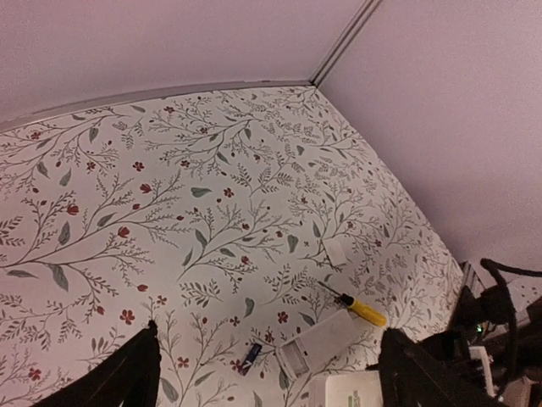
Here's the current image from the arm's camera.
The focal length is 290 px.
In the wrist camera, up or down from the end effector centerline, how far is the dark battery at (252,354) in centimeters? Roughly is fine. 21 centimeters down.
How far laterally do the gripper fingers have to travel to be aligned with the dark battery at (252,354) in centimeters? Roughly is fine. 2 centimeters to the left.
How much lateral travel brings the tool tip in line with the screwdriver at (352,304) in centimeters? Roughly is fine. 13 centimeters to the right.
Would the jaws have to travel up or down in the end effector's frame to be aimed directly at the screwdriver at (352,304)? Down.
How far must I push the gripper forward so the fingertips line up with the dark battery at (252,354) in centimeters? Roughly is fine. 14 centimeters.
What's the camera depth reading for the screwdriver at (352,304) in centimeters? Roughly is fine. 41 centimeters.
